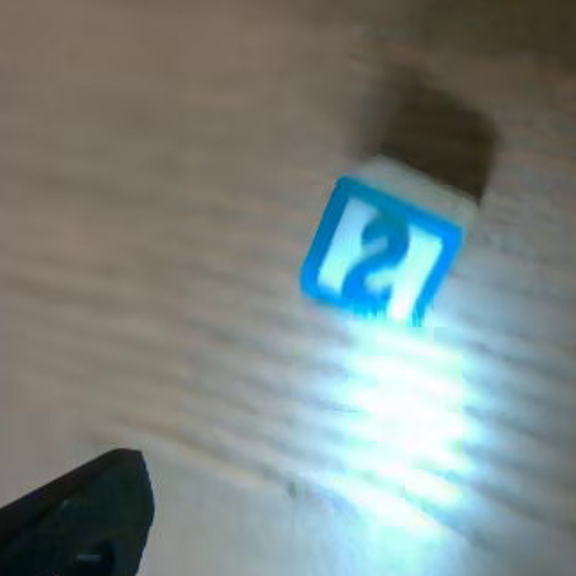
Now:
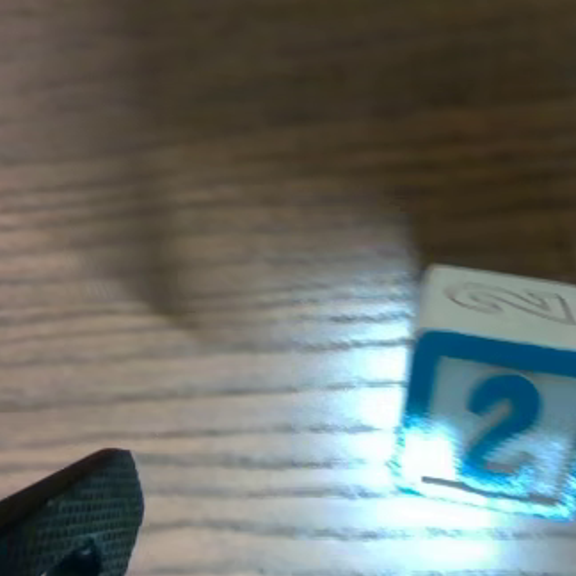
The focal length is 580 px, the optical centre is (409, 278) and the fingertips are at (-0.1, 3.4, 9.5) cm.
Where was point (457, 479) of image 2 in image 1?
[342, 290]
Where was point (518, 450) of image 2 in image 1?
[385, 277]
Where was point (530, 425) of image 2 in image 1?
[397, 261]
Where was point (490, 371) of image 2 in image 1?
[378, 214]
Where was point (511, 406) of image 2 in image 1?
[387, 243]
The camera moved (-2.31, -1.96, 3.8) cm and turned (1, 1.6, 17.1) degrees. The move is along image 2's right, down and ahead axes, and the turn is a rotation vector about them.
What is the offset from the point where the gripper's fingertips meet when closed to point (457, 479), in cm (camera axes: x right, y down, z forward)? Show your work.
Match in image 1: (342, 290)
Lens distortion: small
Without the rotation = (342, 290) rotated by (-1, -1.6, -17.1) degrees = (334, 322)
Parallax in y = 322 - 479 = -157 px
Pixels from centre = 322 - 278 = 44 px
Depth = (focal length * move down - pixels from centre * move ahead) / parallax = (580 * (-1.96) - 44 * 3.8) / (-157) = (-1136.8 - 167.2) / (-157) = -1304 / (-157) = 8.3 cm
Right of the camera = (x - centre x) * depth / focal length = (457 - 409) * 8.3 / 580 = 0.7 cm
Down from the camera = (y - centre y) * depth / focal length = (479 - 278) * 8.3 / 580 = 2.9 cm
From the fingertips = (right, down, depth) - fingertips = (0.7, 2.9, 8.3) - (-0.1, 3.4, 9.5) = (0.8, -0.5, -1.2) cm
Between the fingers? yes
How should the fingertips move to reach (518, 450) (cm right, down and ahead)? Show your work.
Match in image 1: (385, 277)
Lens distortion: small
Without the rotation = (385, 277) rotated by (-1, -1.6, -17.1) degrees = (371, 296)
Parallax in y = 296 - 450 = -154 px
Pixels from centre = 296 - 278 = 18 px
Depth = (focal length * move down - pixels from centre * move ahead) / parallax = (580 * (-1.96) - 18 * 3.8) / (-154) = (-1136.8 - 68.4) / (-154) = -1205.2 / (-154) = 7.8 cm
Right of the camera = (x - centre x) * depth / focal length = (518 - 409) * 7.8 / 580 = 1.5 cm
Down from the camera = (y - centre y) * depth / focal length = (450 - 278) * 7.8 / 580 = 2.3 cm
From the fingertips = (right, down, depth) - fingertips = (1.5, 2.3, 7.8) - (-0.1, 3.4, 9.5) = (1.6, -1.1, -1.7) cm
Between the fingers? maybe
